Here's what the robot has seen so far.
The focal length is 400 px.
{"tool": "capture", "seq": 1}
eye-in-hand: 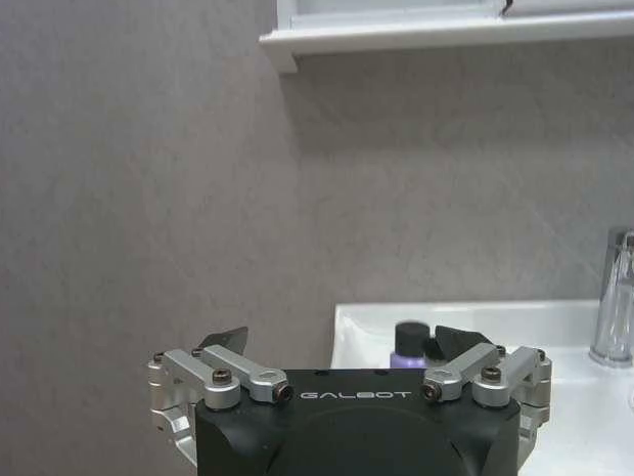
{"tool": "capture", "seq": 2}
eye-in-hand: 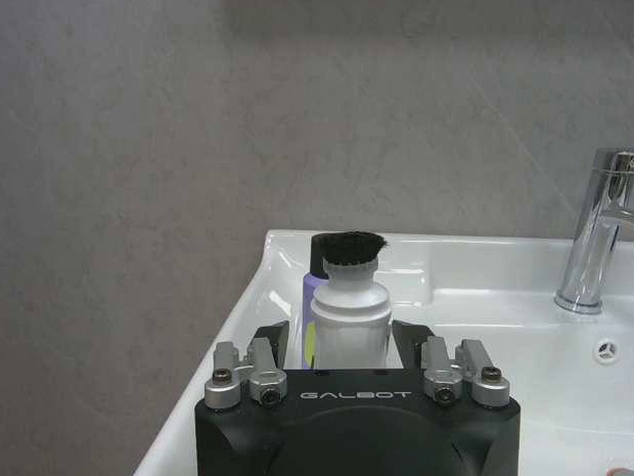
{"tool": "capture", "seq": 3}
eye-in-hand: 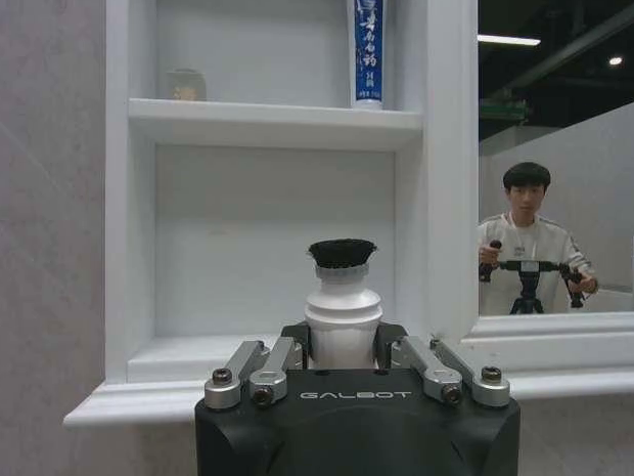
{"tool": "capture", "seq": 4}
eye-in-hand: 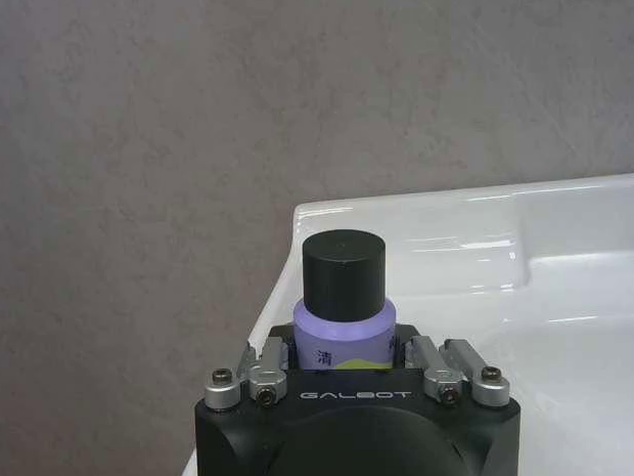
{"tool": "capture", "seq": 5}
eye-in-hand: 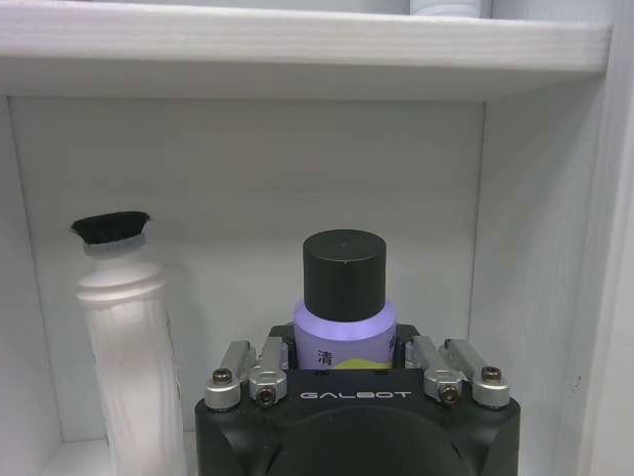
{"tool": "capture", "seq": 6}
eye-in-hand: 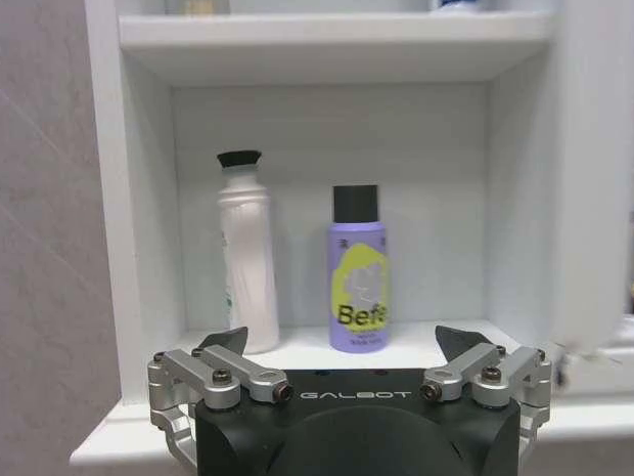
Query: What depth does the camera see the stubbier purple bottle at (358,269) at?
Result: 28.5 cm.
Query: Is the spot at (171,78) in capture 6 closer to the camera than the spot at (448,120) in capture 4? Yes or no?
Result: Yes.
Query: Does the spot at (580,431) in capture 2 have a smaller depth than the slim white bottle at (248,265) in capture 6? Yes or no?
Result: No.
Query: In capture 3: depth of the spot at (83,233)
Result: 42.6 cm.
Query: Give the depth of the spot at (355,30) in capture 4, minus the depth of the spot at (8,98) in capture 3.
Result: -5.8 cm.
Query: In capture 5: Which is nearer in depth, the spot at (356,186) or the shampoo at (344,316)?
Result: The shampoo at (344,316).
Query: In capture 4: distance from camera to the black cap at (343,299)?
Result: 16.4 cm.
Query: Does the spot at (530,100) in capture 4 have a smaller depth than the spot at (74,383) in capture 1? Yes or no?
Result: Yes.
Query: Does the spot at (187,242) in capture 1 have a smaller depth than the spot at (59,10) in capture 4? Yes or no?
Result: No.
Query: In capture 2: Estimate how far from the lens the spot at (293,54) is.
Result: 50.5 cm.
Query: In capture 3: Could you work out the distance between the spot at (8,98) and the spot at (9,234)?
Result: 14.2 cm.
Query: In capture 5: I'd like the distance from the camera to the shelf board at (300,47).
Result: 13.9 cm.
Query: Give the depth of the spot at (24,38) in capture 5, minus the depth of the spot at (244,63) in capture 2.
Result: -38.1 cm.
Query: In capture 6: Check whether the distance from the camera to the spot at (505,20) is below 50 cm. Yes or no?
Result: Yes.
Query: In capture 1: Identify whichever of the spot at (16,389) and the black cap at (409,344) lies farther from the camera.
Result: The spot at (16,389).
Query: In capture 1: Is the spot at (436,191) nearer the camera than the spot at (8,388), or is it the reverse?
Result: The spot at (436,191).
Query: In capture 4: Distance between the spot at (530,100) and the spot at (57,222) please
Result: 53.6 cm.
